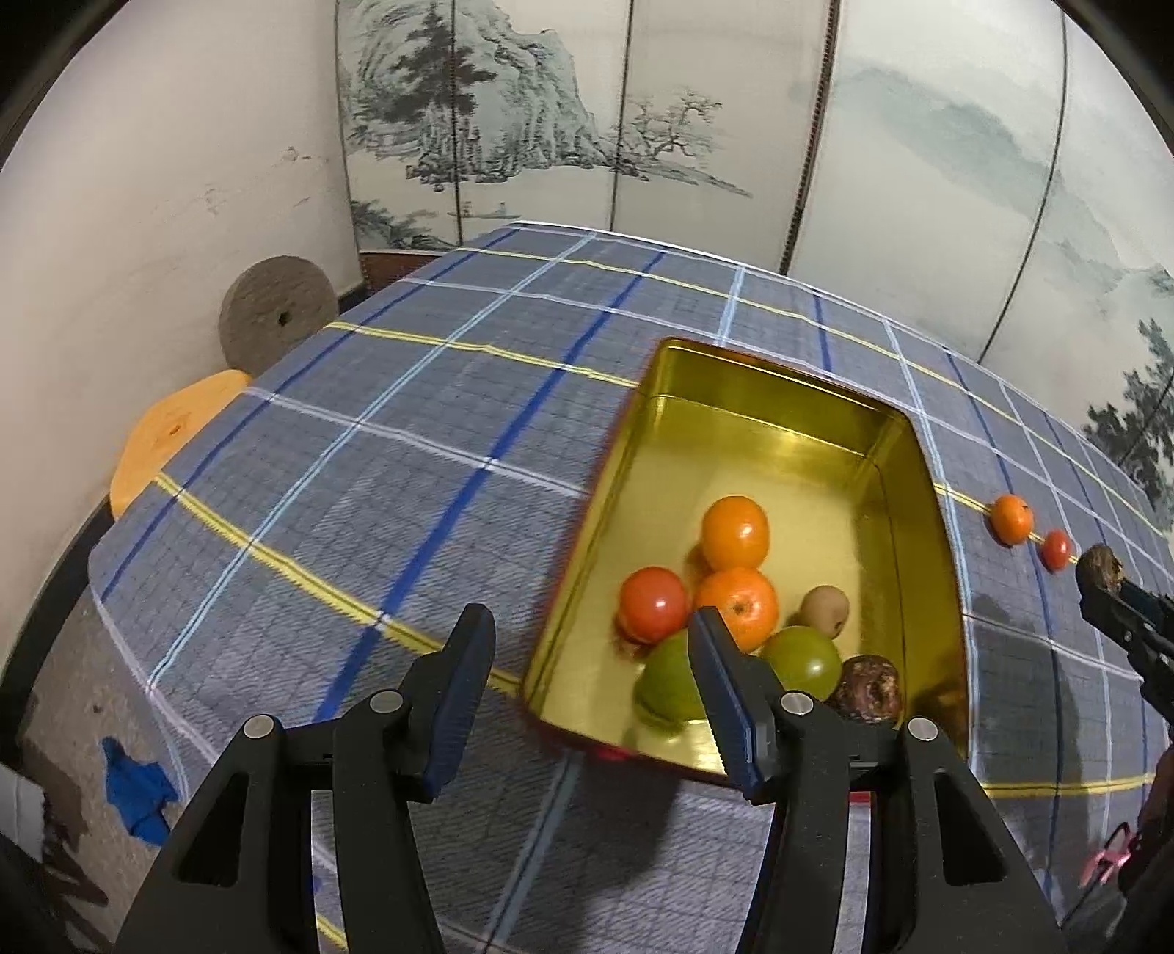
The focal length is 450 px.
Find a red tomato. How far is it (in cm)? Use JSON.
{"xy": [654, 606], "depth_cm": 16.9}
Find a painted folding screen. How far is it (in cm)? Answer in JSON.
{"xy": [661, 133], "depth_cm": 75.8}
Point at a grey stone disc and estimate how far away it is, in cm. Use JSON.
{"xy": [276, 312], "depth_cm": 110.9}
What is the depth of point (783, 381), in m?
0.260
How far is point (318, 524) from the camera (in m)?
0.214
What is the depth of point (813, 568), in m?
0.216
